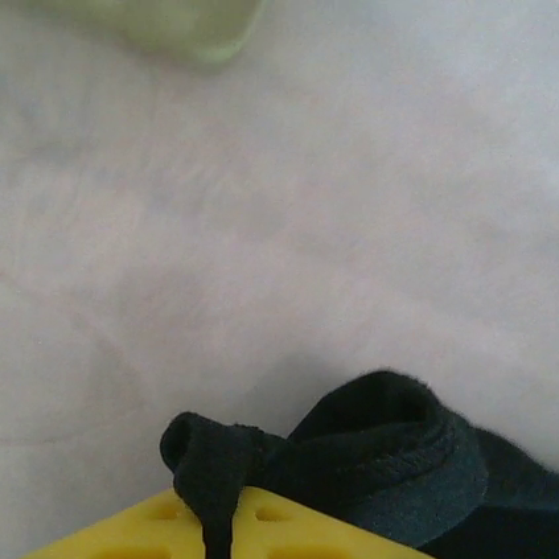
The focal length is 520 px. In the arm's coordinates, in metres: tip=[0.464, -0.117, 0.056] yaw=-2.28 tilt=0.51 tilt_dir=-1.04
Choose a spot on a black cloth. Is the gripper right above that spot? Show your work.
Black cloth: at (543, 547)
Where the gripper would land: (192, 467)
Gap right in the image ≈ 0.089 m
Gap up in the image ≈ -0.024 m
Image right, in the arm's axes = (cos(yaw), sin(yaw)) = (cos(-2.28), sin(-2.28)) = (-0.651, -0.759)
Image up, in the arm's axes = (-sin(yaw), cos(yaw)) = (0.759, -0.651)
Move = gap right × image right + gap up × image up = 0.089 × (-0.651, -0.759) + (-0.024) × (0.759, -0.651) = (-0.076, -0.052) m
Goal = tip + move = (0.464, -0.117) + (-0.076, -0.052) = (0.388, -0.169) m
Distance to move = √((-0.076)² + (-0.052)²) = 0.092 m
Lined up (within 0.02 m)? 0.092 ≥ 0.02, so no
